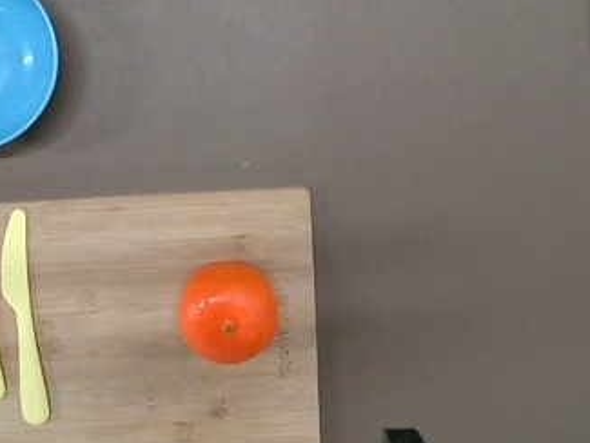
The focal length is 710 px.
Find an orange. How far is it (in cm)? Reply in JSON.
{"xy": [229, 318], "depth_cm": 49.6}
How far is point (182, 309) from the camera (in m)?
0.511
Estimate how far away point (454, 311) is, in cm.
56.8
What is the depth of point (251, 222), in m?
0.547
